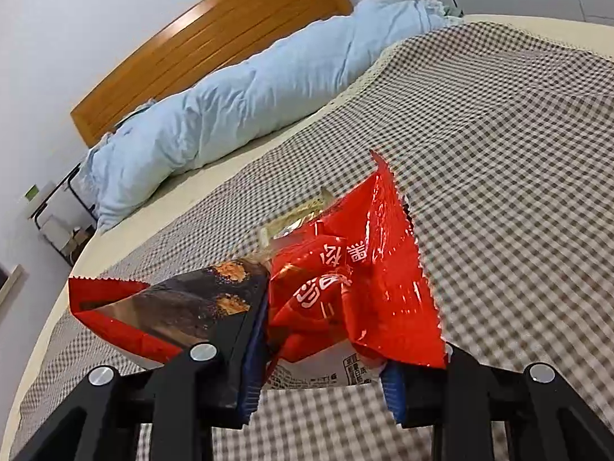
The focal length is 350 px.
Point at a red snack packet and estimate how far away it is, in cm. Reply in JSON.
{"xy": [347, 276], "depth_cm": 8.6}
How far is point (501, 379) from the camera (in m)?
0.07
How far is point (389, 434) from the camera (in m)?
0.20
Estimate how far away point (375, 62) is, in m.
0.80
